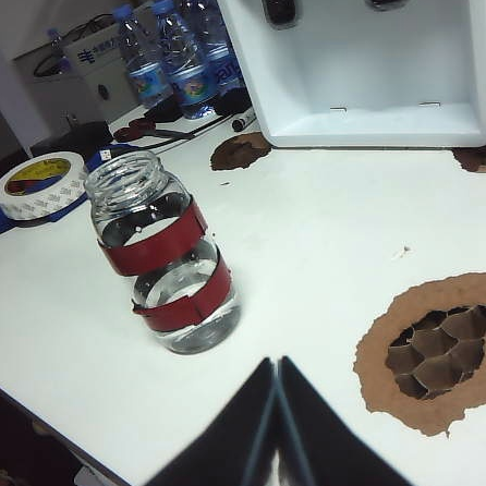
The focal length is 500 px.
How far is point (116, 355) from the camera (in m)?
0.358
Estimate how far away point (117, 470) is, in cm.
27.6
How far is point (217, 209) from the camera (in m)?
0.492
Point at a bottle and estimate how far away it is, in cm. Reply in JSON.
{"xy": [186, 67], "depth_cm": 72.0}
